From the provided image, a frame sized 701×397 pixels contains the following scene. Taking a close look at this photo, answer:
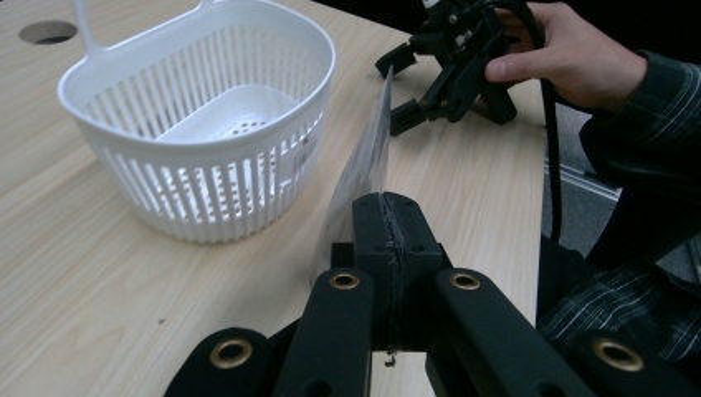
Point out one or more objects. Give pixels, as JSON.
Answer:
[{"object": "clear packet", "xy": [364, 161]}]

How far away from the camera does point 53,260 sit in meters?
0.22

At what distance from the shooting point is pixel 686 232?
387 millimetres

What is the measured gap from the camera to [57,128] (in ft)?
0.95

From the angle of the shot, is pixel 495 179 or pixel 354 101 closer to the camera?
pixel 495 179

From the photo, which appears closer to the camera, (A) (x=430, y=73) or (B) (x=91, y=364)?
(B) (x=91, y=364)

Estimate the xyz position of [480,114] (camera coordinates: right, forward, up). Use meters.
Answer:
(0.141, 0.389, 0.091)

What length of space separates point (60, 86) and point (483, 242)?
0.28 metres

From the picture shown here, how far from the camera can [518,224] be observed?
30.0 centimetres

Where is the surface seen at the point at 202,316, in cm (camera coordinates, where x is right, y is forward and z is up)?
(-9.0, 21.6, -7.1)

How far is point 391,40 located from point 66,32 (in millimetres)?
370

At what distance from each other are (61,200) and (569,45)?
0.41 metres

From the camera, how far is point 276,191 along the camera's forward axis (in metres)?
0.23

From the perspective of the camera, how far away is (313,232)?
0.27m

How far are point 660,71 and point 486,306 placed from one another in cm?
34.2

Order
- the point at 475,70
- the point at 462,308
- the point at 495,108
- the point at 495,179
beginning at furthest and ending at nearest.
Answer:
the point at 495,108
the point at 495,179
the point at 475,70
the point at 462,308

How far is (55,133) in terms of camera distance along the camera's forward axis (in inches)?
11.29

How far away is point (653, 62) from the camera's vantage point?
29.2 centimetres
